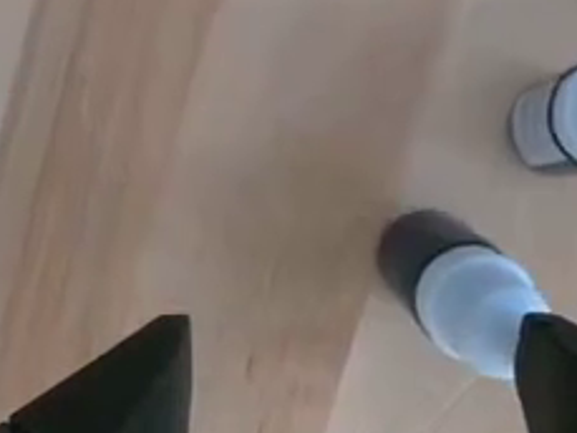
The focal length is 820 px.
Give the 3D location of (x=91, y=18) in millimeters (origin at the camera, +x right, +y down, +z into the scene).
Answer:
(-37, -38, 157)

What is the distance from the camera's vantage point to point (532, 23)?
0.519 feet

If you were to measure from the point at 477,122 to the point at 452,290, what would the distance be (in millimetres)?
42

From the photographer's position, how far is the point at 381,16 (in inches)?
6.22

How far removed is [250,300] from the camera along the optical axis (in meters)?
0.157

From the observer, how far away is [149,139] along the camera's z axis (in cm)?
15.7

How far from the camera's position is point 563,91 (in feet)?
0.429

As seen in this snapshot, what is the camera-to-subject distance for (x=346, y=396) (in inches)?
6.21

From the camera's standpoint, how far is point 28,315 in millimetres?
157

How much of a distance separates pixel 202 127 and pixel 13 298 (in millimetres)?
49

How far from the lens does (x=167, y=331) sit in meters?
0.101

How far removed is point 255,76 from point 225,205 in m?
0.025

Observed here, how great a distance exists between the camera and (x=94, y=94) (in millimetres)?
157

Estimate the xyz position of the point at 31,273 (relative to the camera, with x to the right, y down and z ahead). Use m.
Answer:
(-0.049, 0.011, 0.157)

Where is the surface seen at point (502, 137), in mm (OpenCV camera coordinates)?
(41, -15, 158)

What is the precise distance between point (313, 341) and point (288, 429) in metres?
0.018

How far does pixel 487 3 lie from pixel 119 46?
7.1 centimetres

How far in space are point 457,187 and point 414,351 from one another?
0.033m
